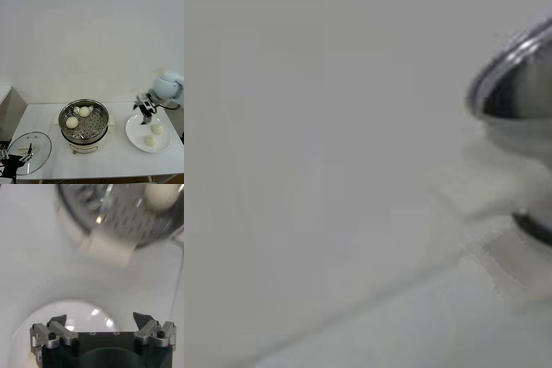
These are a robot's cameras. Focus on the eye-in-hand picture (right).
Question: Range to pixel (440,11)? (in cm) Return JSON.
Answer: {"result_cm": 69.8}

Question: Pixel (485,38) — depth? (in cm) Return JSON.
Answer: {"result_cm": 71.3}

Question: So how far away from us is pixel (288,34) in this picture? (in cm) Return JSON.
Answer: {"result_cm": 67.2}

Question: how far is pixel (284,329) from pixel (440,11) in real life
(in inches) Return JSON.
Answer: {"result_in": 13.8}

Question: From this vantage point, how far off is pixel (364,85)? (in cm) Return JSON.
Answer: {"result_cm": 69.8}

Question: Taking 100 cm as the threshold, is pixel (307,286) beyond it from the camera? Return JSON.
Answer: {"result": false}

